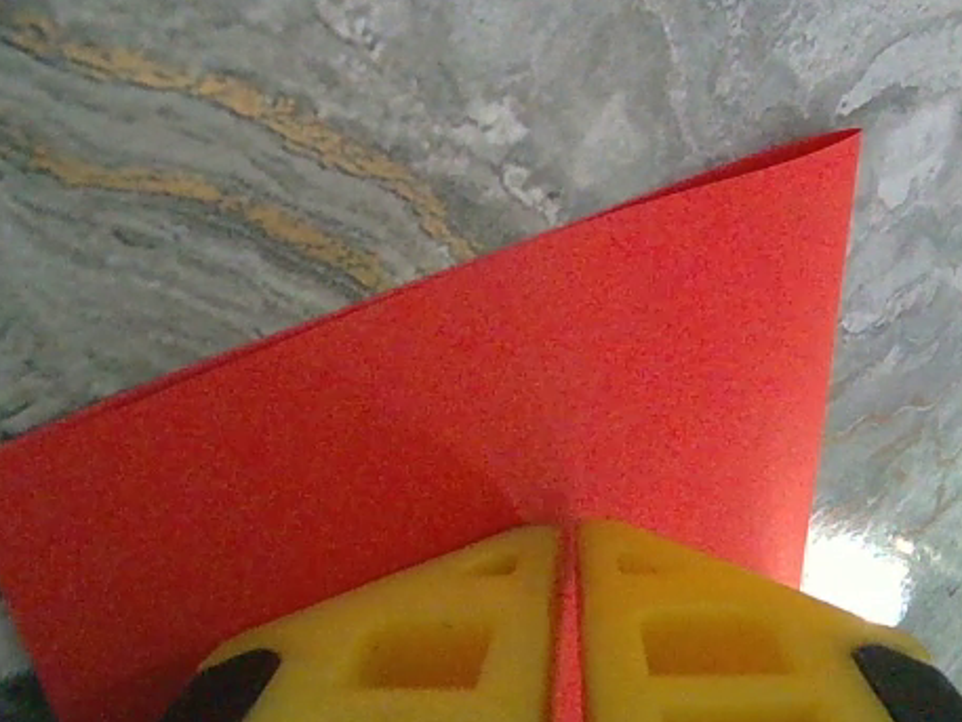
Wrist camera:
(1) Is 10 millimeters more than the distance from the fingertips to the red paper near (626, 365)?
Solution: No
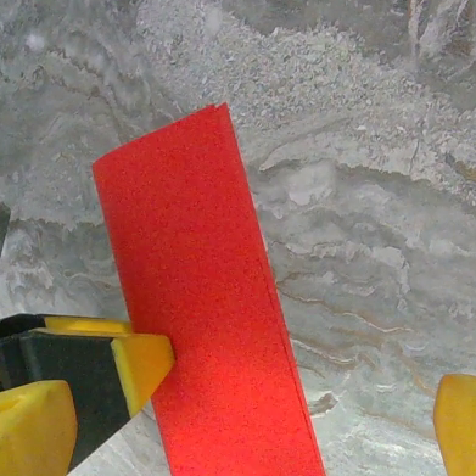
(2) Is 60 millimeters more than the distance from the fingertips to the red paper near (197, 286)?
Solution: No
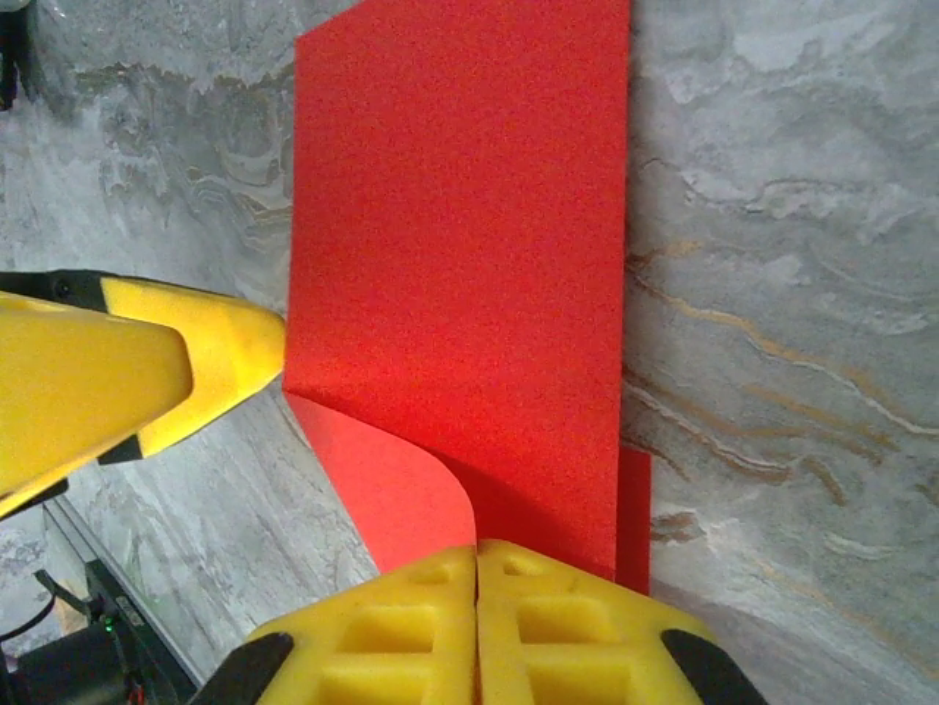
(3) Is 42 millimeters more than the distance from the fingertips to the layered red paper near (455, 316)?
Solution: No
